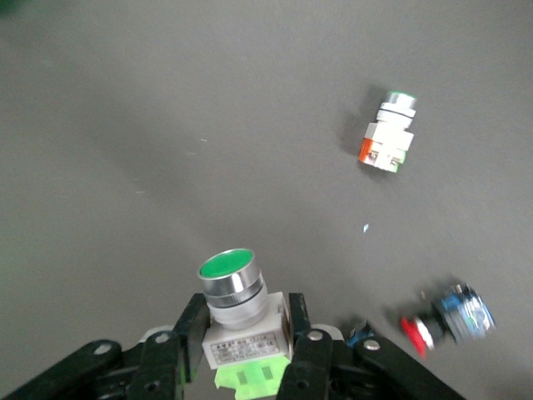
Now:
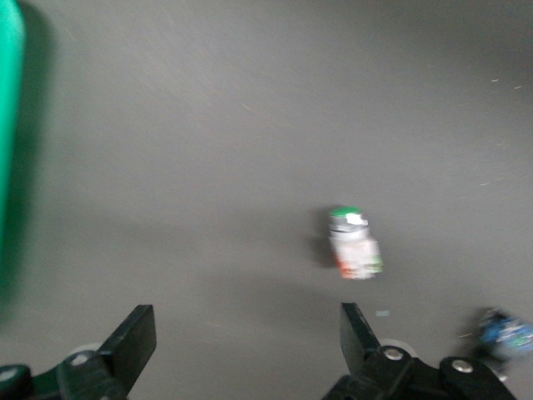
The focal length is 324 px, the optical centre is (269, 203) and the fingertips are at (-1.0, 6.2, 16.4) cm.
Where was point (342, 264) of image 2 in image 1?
[370, 142]
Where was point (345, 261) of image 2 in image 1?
[374, 140]
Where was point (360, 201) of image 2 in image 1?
[421, 87]
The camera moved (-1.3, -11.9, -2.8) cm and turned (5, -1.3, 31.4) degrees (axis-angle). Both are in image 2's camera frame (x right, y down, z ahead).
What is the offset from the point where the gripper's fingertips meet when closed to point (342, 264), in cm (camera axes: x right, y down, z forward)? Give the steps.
Same point in image 1: (370, 142)
Lens distortion: small
Corrected for the turn = (370, 142) rotated by (-5, 1.3, -31.4) degrees = (337, 124)
Disparity in y = 124 - 264 = -140 px
Pixels from centre = 124 - 203 = -79 px
Depth = (focal length × move down - pixels from centre × move ahead) / disparity = (324 × (-11.9) - (-79) × (-2.8)) / (-140) = (-3855.6 - 221.2) / (-140) = -4076.8 / (-140) = 29.1 cm
Right of the camera = (x - centre x) × depth / focal length = (342 - 269) × 29.1 / 324 = 6.6 cm
Down from the camera = (y - centre y) × depth / focal length = (264 - 203) × 29.1 / 324 = 5.5 cm
From the fingertips = (right, down, depth) - fingertips = (6.6, 5.5, 29.1) - (-1.0, 6.2, 16.4) = (7.6, -0.7, 12.7) cm
Would the fingertips close on that exact spot? no
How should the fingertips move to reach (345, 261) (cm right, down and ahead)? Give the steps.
Same point in image 1: (374, 140)
Lens distortion: small
Corrected for the turn = (374, 140) rotated by (-5, 1.3, -31.4) degrees = (339, 121)
Disparity in y = 121 - 261 = -140 px
Pixels from centre = 121 - 203 = -82 px
Depth = (focal length × move down - pixels from centre × move ahead) / disparity = (324 × (-11.9) - (-82) × (-2.8)) / (-140) = (-3855.6 - 229.6) / (-140) = -4085.2 / (-140) = 29.2 cm
Right of the camera = (x - centre x) × depth / focal length = (345 - 269) × 29.2 / 324 = 6.8 cm
Down from the camera = (y - centre y) × depth / focal length = (261 - 203) × 29.2 / 324 = 5.2 cm
From the fingertips = (right, down, depth) - fingertips = (6.8, 5.2, 29.2) - (-1.0, 6.2, 16.4) = (7.8, -1.0, 12.8) cm
Would the fingertips close on that exact spot? no
